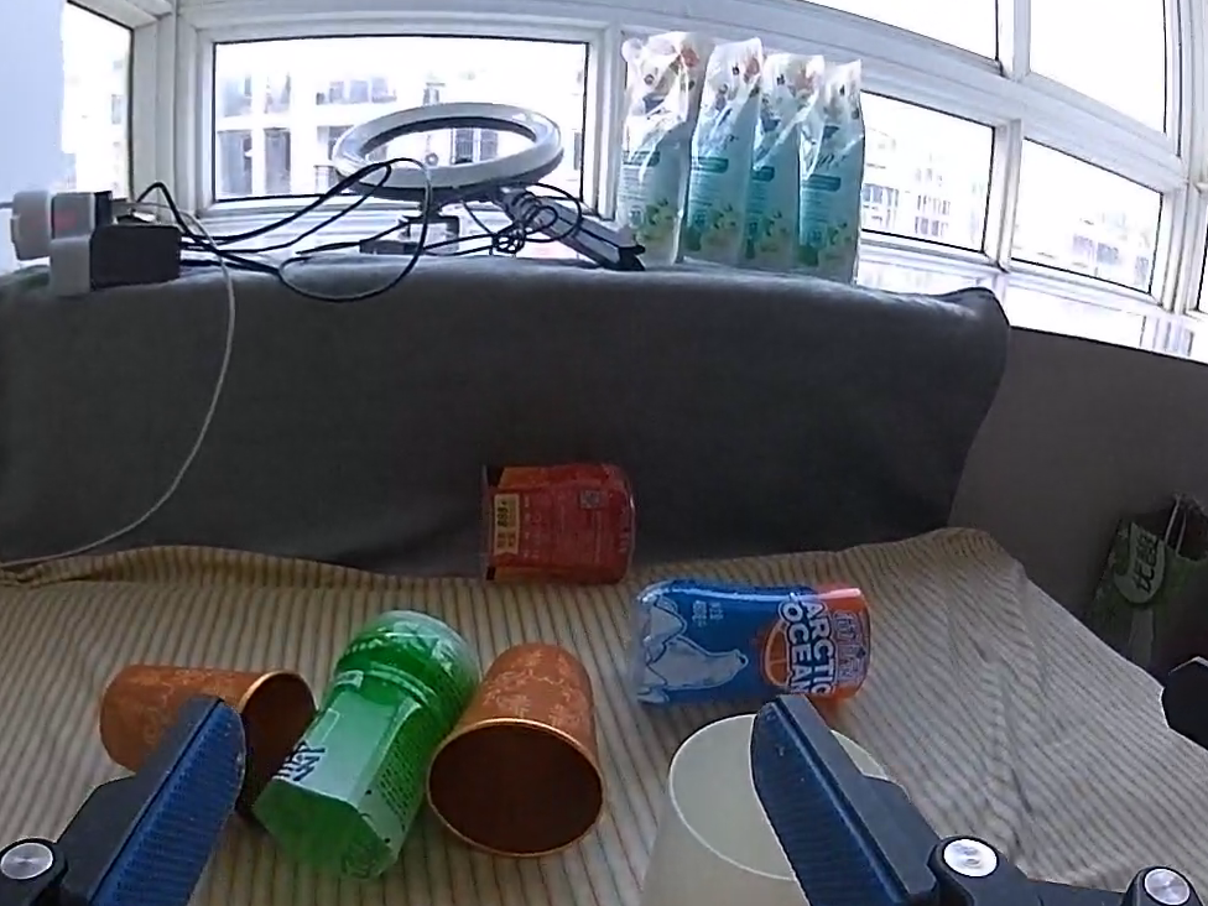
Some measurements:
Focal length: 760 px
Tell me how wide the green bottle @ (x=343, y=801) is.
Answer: 2.0in
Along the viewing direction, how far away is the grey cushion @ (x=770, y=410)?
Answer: 21.4in
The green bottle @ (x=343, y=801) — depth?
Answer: 10.2in
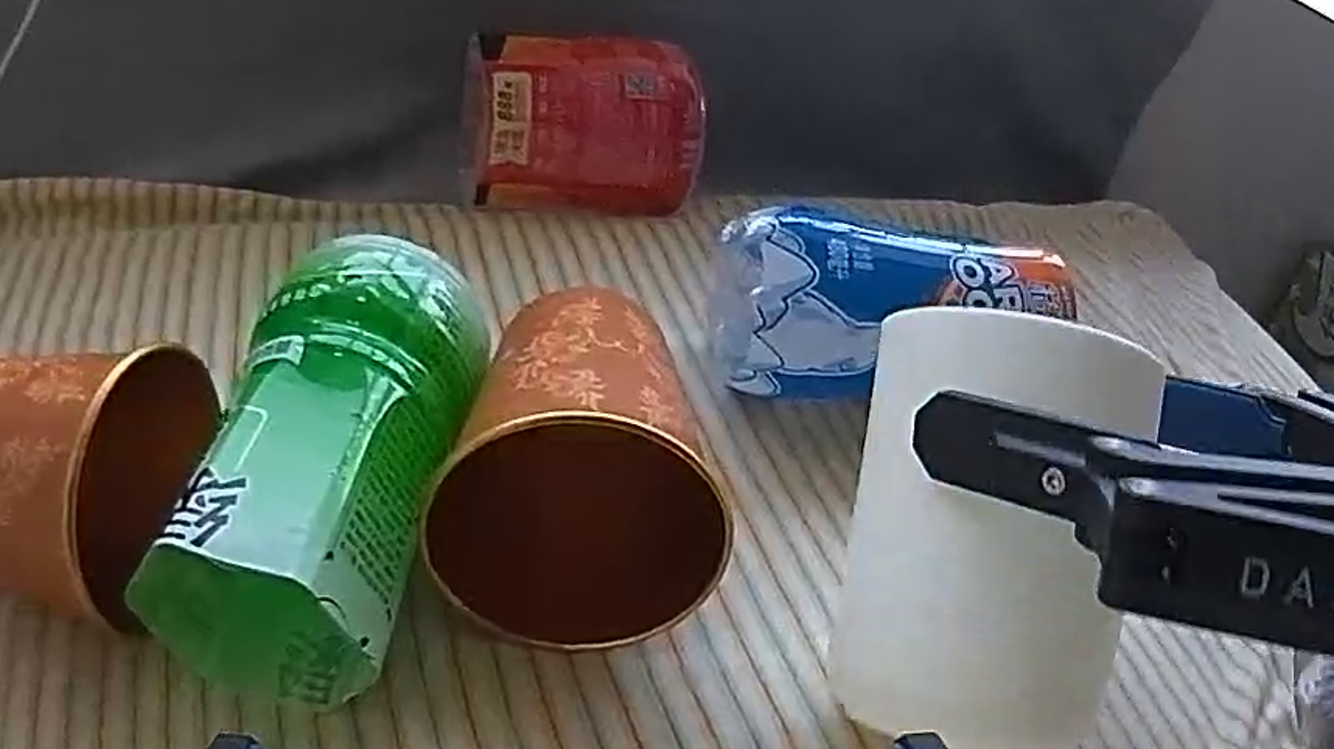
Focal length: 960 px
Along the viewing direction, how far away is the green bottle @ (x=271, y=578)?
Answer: 7.2in
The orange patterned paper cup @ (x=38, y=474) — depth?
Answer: 7.3in
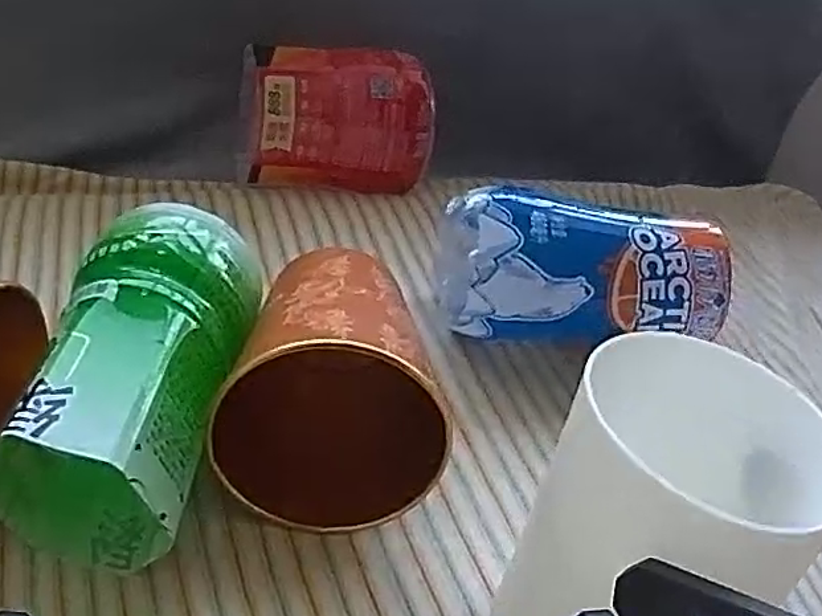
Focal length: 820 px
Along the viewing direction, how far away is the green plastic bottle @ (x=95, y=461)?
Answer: 8.1in
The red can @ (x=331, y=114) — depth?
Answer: 15.5in
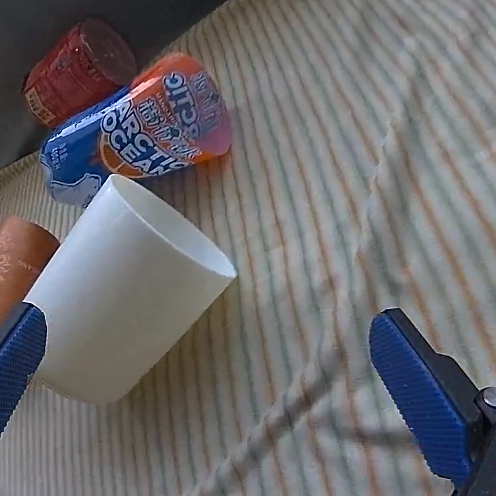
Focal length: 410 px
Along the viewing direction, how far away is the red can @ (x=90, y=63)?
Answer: 13.2in
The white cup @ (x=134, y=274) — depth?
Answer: 6.1in
